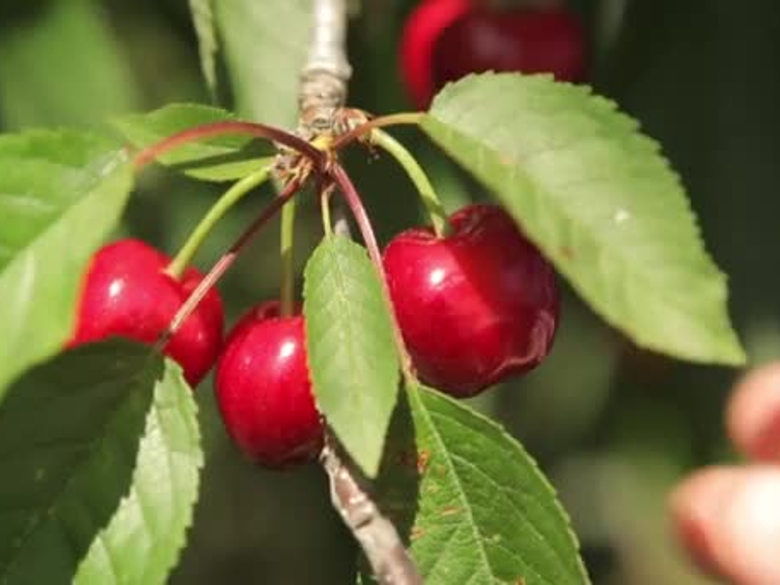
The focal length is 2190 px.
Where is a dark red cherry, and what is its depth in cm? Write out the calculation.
Position in the image: (472, 300)
Edge pixels: (450, 218), (500, 380)
Size in the image = sqrt((500 - 450)^2 + (380 - 218)^2) = 170 px
Actual size: about 2.3 cm
Depth = focal length * actual size / size in the image = 2190 * 2.3 / 170 = 29.6 cm
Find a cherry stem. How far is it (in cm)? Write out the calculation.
Position in the image: (373, 255)
Edge pixels: (334, 161), (414, 382)
Size in the image = sqrt((414 - 334)^2 + (382 - 161)^2) = 235 px
Actual size: about 3.2 cm
Depth = focal length * actual size / size in the image = 2190 * 3.2 / 235 = 29.8 cm
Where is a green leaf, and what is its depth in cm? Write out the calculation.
Position in the image: (594, 204)
Edge pixels: (467, 77), (741, 361)
Size in the image = sqrt((741 - 467)^2 + (361 - 77)^2) = 395 px
Actual size: about 4.9 cm
Depth = focal length * actual size / size in the image = 2190 * 4.9 / 395 = 27.2 cm
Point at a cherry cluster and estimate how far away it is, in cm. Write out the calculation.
Position in the image: (265, 351)
Edge pixels: (70, 344), (556, 303)
Size in the image = sqrt((556 - 70)^2 + (344 - 303)^2) = 488 px
Actual size: about 6.6 cm
Depth = focal length * actual size / size in the image = 2190 * 6.6 / 488 = 29.6 cm
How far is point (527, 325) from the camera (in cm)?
29.6
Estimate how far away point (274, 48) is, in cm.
36.8
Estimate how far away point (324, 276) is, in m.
0.28
